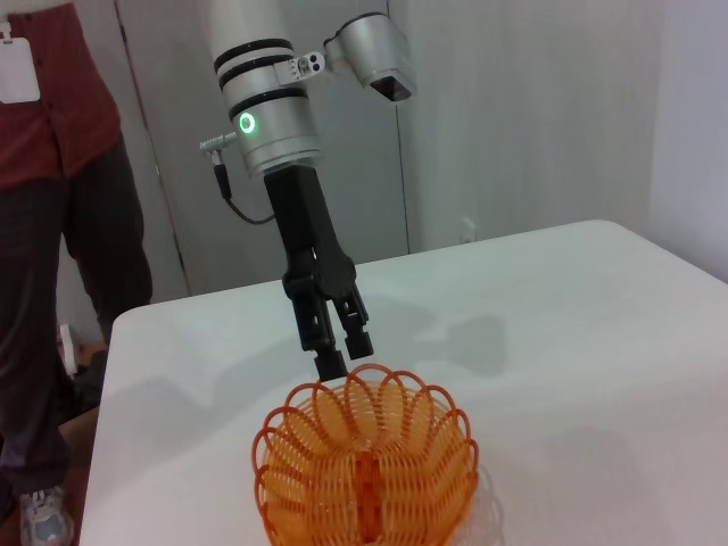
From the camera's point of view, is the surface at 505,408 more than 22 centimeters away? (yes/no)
Yes
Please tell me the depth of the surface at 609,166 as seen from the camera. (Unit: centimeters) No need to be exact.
89 centimeters
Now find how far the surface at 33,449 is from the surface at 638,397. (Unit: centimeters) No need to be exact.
116 centimeters
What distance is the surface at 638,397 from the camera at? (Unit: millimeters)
538 millimeters
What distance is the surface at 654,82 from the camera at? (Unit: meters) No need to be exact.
0.77 meters
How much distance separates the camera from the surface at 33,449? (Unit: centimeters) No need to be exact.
131 centimeters
